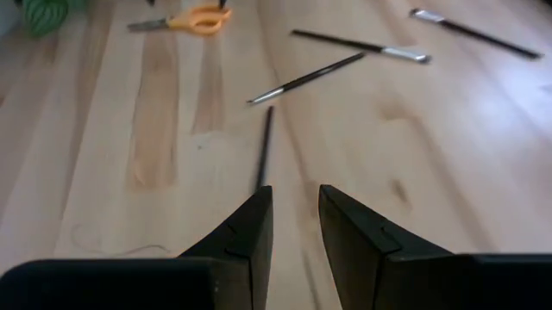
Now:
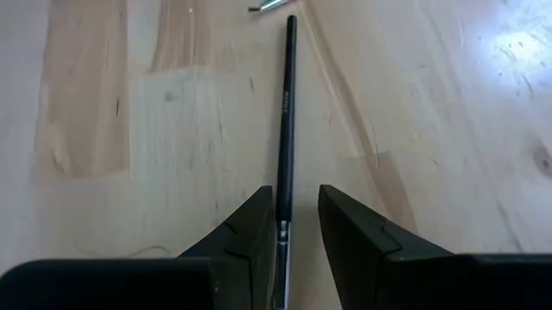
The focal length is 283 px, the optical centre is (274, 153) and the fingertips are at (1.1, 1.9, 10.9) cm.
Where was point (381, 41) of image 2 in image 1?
[321, 121]
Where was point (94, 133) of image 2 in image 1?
[159, 165]
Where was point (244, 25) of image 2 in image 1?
[244, 110]
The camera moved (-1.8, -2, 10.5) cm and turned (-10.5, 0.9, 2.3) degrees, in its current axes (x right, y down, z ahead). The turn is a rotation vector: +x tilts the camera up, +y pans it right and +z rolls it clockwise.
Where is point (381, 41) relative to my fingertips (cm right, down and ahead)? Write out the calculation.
In image 1: (321, 121)
Lens distortion: small
With the camera's turn undone = (321, 121) rotated by (10.5, -0.9, -2.3) degrees = (316, 65)
Disparity in x = 316 - 381 = -65 px
Pixels from centre = 316 - 274 = 42 px
Depth = (focal length · move right - pixels from centre · move ahead) / disparity = (283 · (-1.8) - 42 · 10.5) / (-65) = (-509.4 - 441) / (-65) = -950.4 / (-65) = 14.6 cm
Right of the camera = (x - centre x) · depth / focal length = (381 - 274) · 14.6 / 283 = 5.5 cm
Down from the camera = (y - centre y) · depth / focal length = (41 - 153) · 14.6 / 283 = -5.8 cm
Offset = (right, down, depth) - fingertips = (5.5, -5.8, 14.6) - (1.1, 1.9, 10.9) = (4.4, -7.7, 3.7) cm
If I closed now, would that point be between the fingertips? no
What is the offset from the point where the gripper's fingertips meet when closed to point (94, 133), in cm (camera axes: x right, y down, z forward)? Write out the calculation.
In image 1: (159, 165)
Lens distortion: small
With the camera's turn undone = (159, 165) rotated by (10.5, -0.9, -2.3) degrees = (152, 118)
Disparity in x = 152 - 94 = 58 px
Pixels from centre = 152 - 274 = -122 px
Depth = (focal length · move right - pixels from centre · move ahead) / disparity = (283 · (-1.8) - (-122) · 10.5) / 58 = (-509.4 - (-1281)) / 58 = 771.6 / 58 = 13.3 cm
Right of the camera = (x - centre x) · depth / focal length = (94 - 274) · 13.3 / 283 = -8.5 cm
Down from the camera = (y - centre y) · depth / focal length = (133 - 153) · 13.3 / 283 = -0.9 cm
Offset = (right, down, depth) - fingertips = (-8.5, -0.9, 13.3) - (1.1, 1.9, 10.9) = (-9.6, -2.8, 2.4) cm
If I closed now, would that point be between the fingertips? no
